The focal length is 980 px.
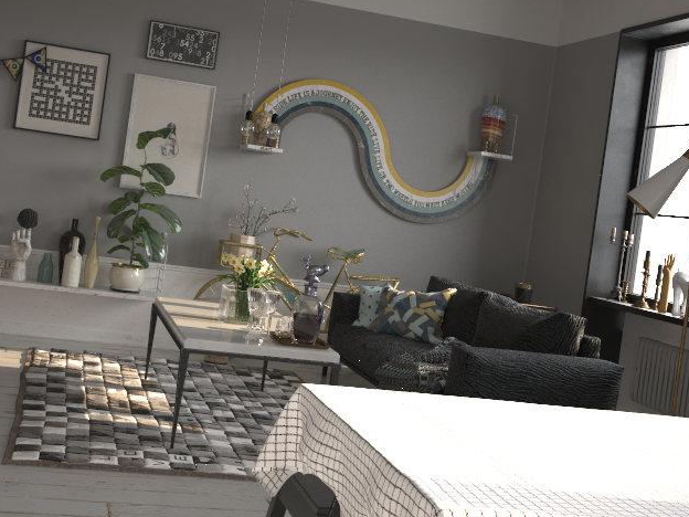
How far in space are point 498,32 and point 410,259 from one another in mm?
1858

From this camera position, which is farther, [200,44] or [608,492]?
[200,44]

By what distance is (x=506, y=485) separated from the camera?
1533 millimetres

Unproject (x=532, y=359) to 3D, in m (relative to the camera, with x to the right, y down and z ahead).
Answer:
(0.90, 0.48, 4.77)

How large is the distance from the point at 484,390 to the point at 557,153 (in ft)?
10.6

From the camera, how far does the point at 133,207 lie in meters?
6.80

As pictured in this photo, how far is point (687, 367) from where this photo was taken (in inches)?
235

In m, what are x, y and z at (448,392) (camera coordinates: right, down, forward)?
(0.49, 0.63, 4.71)

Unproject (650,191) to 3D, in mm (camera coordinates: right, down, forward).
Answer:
(1358, -299, 4398)

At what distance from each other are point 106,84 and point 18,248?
127cm

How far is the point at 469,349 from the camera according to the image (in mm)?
4686

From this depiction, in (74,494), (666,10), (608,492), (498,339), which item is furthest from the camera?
(666,10)

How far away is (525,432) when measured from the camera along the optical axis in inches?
76.9

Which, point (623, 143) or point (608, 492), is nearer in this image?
point (608, 492)

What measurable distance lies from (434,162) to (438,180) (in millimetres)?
138

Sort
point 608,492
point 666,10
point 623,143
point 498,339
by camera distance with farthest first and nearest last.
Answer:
point 623,143
point 666,10
point 498,339
point 608,492

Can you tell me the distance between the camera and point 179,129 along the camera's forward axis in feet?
22.4

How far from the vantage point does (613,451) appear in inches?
74.8

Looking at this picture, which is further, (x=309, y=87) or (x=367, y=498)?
(x=309, y=87)

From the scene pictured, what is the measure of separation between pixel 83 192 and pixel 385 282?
7.59 feet

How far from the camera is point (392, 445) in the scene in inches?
66.1

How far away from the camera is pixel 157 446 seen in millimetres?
4284

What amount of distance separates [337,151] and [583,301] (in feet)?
6.67
